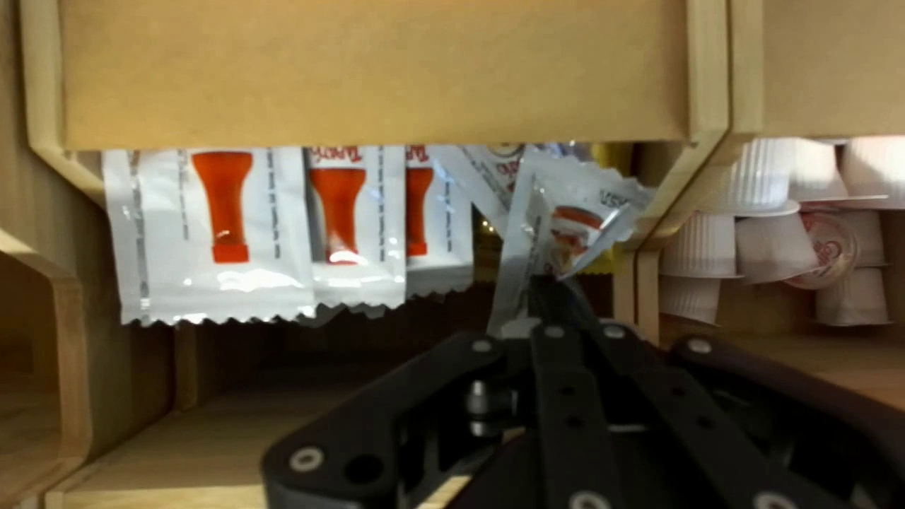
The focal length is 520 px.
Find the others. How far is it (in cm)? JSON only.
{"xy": [226, 233], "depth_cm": 13.0}
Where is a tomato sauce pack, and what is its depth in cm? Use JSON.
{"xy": [558, 226], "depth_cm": 14.4}
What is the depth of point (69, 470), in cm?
13.3
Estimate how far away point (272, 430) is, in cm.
16.0
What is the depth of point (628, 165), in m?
0.156
